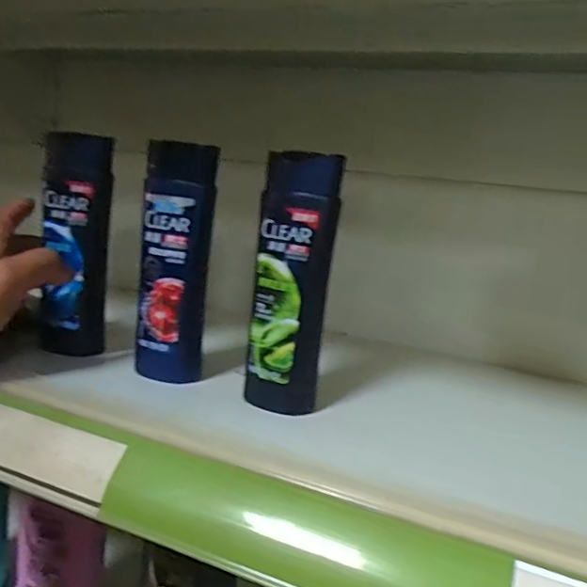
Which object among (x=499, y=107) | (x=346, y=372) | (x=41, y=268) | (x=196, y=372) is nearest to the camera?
(x=41, y=268)

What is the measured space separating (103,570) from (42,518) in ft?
0.218

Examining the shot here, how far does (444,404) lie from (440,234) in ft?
0.760

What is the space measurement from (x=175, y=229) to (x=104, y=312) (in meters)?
0.113

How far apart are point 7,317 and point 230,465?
0.173 metres

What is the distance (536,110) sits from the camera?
578 millimetres

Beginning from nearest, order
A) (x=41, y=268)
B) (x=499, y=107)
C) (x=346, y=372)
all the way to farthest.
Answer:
(x=41, y=268) → (x=346, y=372) → (x=499, y=107)

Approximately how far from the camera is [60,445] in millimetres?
309

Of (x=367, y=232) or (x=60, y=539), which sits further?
(x=367, y=232)

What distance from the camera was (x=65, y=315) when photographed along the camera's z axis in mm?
430

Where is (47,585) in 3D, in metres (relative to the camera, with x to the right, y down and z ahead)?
(-0.201, 0.239, 0.447)

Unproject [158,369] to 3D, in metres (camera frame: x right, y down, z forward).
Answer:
(-0.099, 0.055, 0.400)

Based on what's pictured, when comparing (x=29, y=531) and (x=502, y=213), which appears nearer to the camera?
(x=29, y=531)

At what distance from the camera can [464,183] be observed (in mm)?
621

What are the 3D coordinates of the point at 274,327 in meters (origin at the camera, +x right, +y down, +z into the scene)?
(-0.013, 0.023, 0.362)

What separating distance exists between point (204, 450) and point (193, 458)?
13 millimetres

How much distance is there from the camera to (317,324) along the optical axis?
14.40 inches

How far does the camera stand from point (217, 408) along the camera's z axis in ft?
1.236

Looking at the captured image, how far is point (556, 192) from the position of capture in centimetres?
58.9

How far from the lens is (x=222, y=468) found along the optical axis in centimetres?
33.6

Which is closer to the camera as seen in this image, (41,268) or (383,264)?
(41,268)

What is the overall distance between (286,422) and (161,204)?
17.9 centimetres

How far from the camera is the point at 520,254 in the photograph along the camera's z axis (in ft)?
1.955
